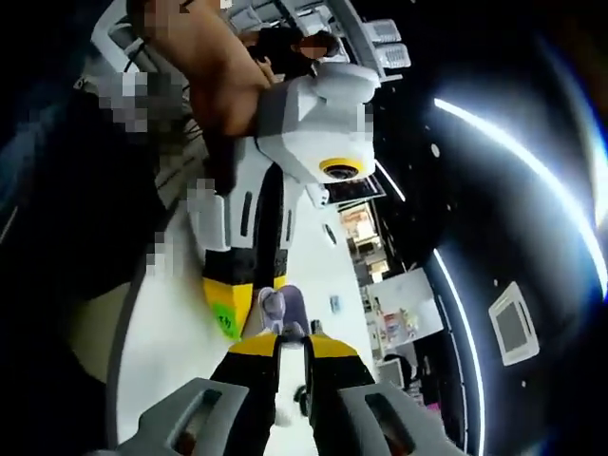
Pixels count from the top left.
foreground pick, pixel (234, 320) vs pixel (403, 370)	pixel (234, 320)
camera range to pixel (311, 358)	79 millimetres
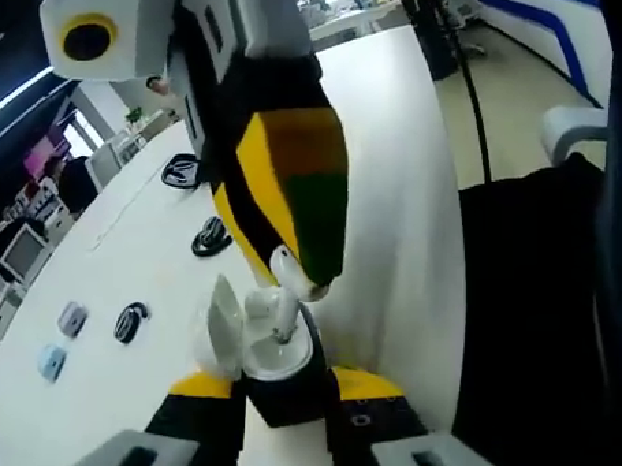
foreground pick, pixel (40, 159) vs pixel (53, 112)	pixel (40, 159)
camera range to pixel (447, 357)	106 millimetres
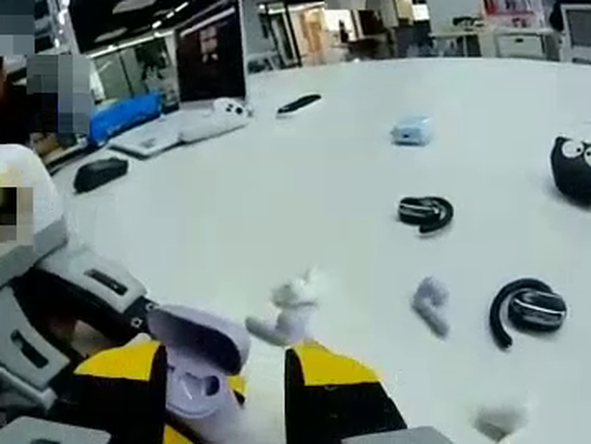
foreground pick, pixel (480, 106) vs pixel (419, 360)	pixel (419, 360)
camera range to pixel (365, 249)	231 millimetres
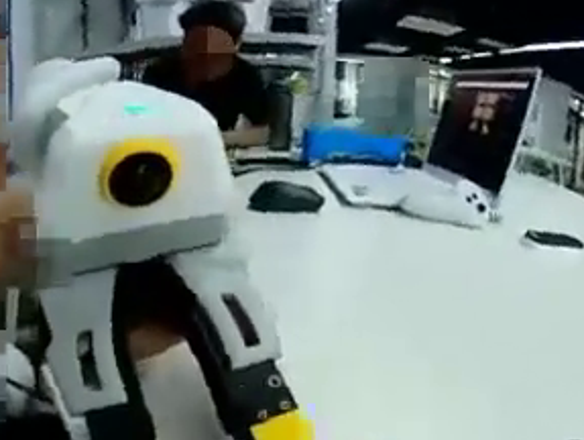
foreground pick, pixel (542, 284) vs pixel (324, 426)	pixel (324, 426)
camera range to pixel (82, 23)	2327 millimetres
